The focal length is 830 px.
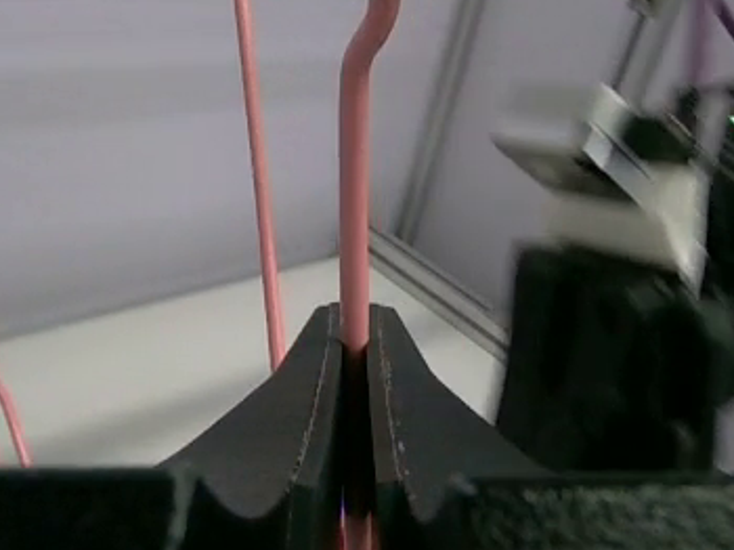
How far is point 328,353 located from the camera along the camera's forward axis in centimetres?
11.8

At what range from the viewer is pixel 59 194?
84.4cm

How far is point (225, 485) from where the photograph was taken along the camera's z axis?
7.3 cm

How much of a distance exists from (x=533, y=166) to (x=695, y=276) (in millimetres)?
67

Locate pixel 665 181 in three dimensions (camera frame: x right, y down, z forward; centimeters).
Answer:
(9.9, -3.1, 27.1)

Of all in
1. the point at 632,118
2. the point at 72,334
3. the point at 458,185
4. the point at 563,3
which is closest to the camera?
the point at 632,118

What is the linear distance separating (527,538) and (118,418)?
815mm

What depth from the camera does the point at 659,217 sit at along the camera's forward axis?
0.27 m

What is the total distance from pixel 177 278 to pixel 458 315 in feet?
1.18

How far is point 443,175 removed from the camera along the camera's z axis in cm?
120.1

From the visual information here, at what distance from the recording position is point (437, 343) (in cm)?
103.5

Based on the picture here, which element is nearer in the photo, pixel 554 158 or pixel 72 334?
pixel 554 158

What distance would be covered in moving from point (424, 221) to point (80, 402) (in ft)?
2.00

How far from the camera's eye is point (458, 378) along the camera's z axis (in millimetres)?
978

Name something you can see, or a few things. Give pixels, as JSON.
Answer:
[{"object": "wire", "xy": [357, 175]}]

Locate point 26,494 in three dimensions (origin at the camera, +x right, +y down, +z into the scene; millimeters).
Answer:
(-14, 9, 34)

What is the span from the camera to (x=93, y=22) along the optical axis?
76.7 cm

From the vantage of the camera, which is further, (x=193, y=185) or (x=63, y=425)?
(x=193, y=185)
